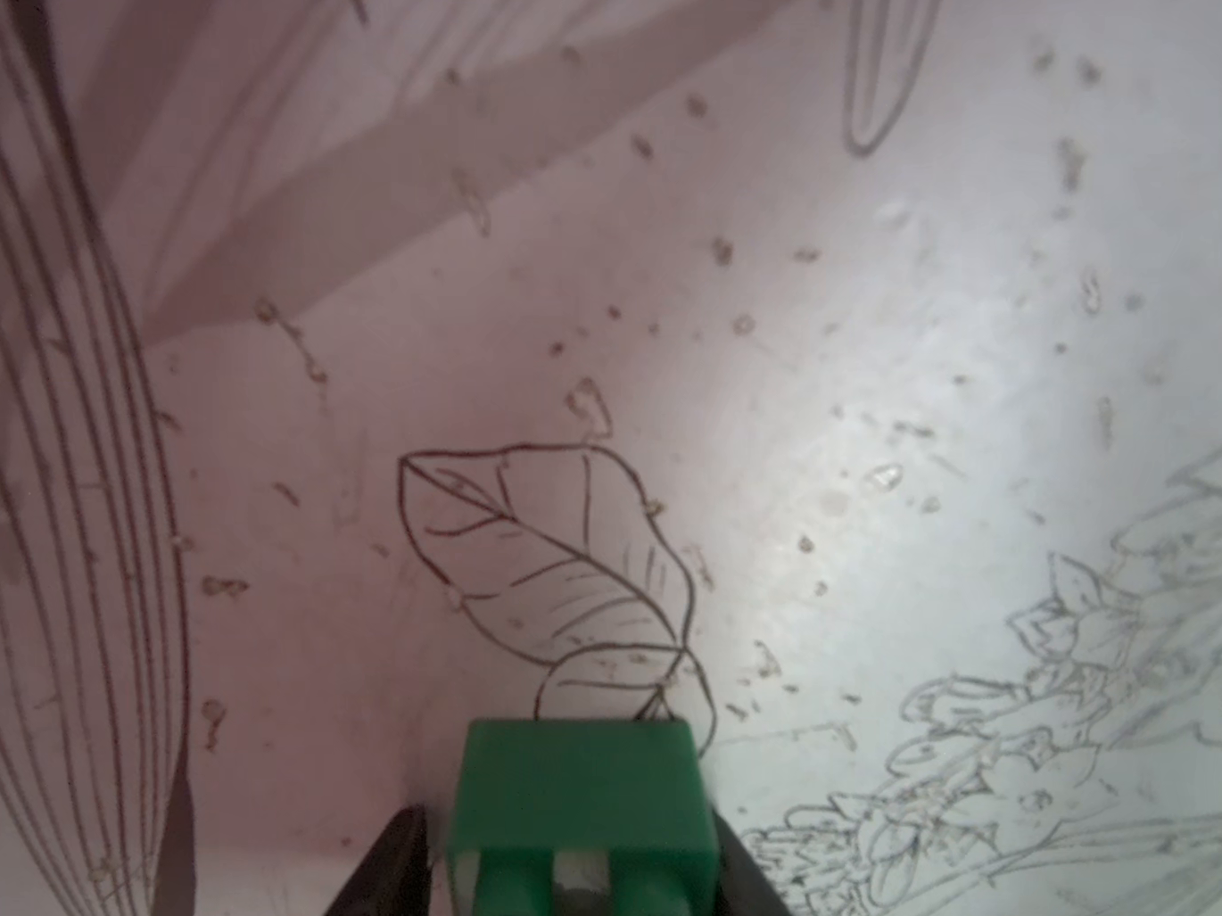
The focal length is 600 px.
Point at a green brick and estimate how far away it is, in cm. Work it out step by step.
Location: (583, 787)
Edge pixels: (450, 886), (715, 886)
Span in pixels = 715 - 450 = 265 px
Physical span ≈ 3.3 cm
Depth = focal length · physical span / span in pixels = 600 · 3.3 / 265 = 7.5 cm
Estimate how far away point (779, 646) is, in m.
0.080
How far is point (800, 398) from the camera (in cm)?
6.7
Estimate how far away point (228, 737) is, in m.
0.088
